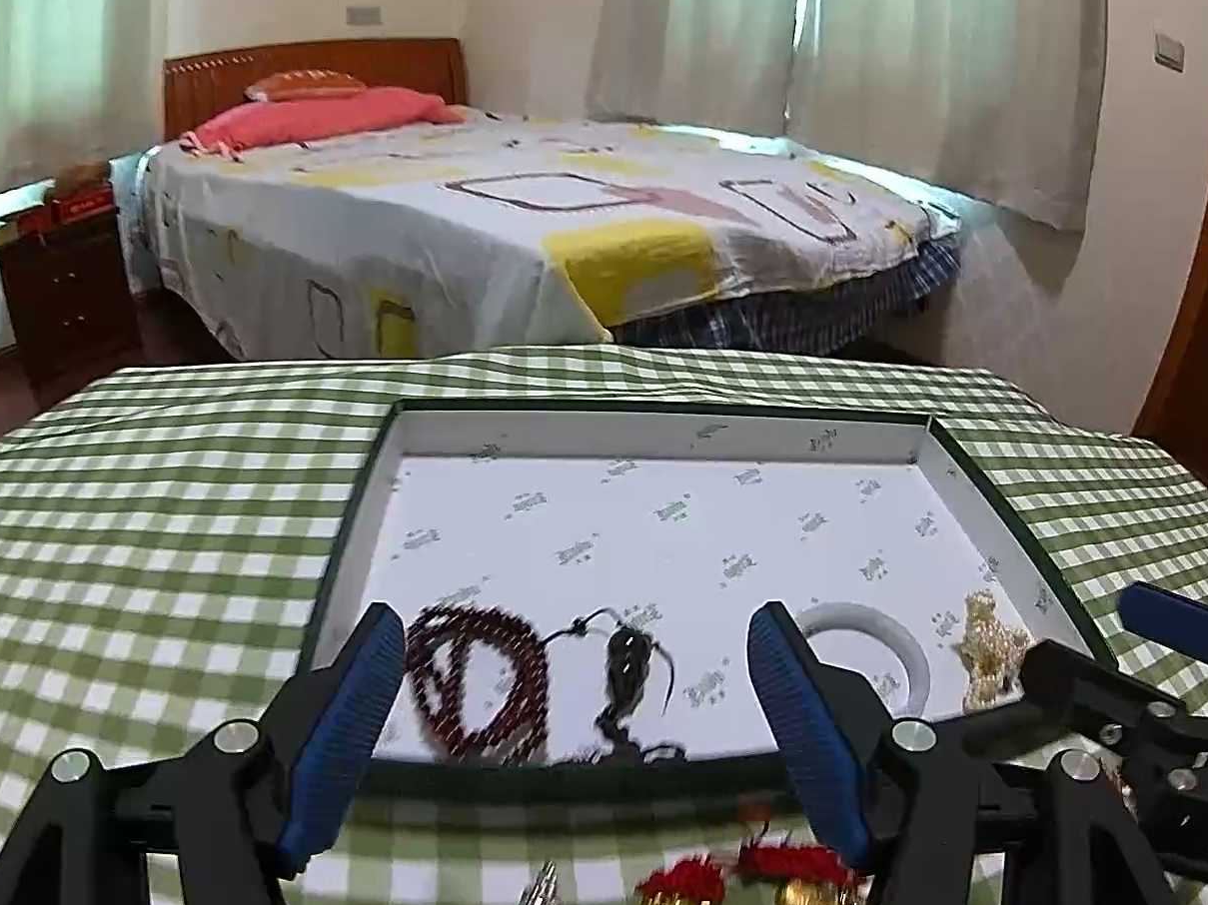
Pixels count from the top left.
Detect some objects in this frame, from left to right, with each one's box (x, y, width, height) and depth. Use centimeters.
bed: [135, 40, 824, 320], 52.4 cm
red pillow: [180, 87, 283, 69], 154.2 cm
red pillow: [246, 69, 122, 33], 166.7 cm
dark red bead necklace: [405, 605, 144, 160], 23.3 cm
white bangle: [795, 602, 135, 116], 24.6 cm

